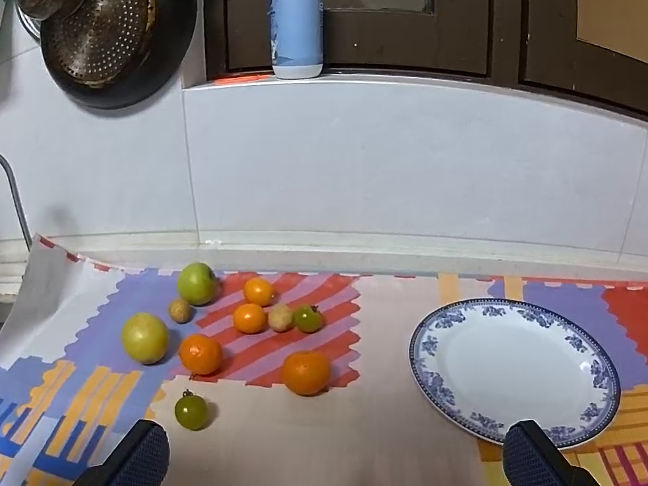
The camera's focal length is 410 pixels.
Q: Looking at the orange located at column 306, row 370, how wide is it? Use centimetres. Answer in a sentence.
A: The true width of the orange located at column 306, row 370 is 4.1 centimetres.
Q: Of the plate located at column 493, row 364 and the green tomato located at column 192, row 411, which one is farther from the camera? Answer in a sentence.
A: Of the green tomato located at column 192, row 411 and the plate located at column 493, row 364, the camera is farther from the plate.
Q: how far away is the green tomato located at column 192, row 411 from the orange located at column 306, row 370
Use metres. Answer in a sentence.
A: A string stretched from the orange located at column 306, row 370 to the green tomato located at column 192, row 411 would measure 0.099 metres.
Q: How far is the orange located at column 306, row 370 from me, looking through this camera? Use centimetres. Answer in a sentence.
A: The orange located at column 306, row 370 appears at a camera distance of 33.0 centimetres.
